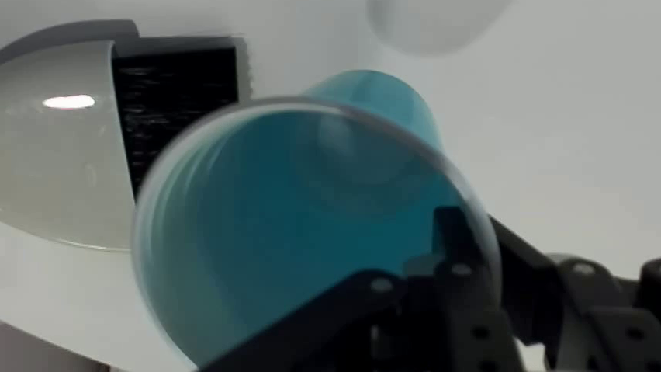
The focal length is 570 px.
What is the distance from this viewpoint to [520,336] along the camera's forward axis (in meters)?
0.131

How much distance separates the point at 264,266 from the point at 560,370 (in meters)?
0.113

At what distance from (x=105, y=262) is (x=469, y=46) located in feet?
0.965

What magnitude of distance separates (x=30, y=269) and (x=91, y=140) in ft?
0.513

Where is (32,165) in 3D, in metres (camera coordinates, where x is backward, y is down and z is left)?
(-0.332, -0.011, 0.168)

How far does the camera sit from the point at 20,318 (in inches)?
17.90

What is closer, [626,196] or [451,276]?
[451,276]

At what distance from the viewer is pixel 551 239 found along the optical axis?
40.1 cm

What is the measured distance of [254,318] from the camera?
0.184m

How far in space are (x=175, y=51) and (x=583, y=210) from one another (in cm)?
28.2

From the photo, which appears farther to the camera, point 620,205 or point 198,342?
point 620,205

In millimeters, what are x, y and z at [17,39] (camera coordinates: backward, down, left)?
(-320, -79, 170)

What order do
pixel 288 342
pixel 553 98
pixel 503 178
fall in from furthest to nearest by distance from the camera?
pixel 503 178 > pixel 553 98 > pixel 288 342

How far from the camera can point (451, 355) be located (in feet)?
0.301

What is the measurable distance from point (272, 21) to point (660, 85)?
0.750ft

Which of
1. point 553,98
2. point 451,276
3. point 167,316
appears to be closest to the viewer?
point 451,276

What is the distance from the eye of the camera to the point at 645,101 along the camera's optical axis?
13.09 inches

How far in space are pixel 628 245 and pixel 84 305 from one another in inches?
16.12

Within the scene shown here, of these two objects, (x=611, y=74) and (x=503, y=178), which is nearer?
(x=611, y=74)

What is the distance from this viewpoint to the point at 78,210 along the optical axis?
35.1 centimetres

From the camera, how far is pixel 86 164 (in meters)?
0.332

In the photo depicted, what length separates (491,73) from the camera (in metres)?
0.324

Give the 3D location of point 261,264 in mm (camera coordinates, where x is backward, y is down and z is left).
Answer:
(-198, 27, 24)
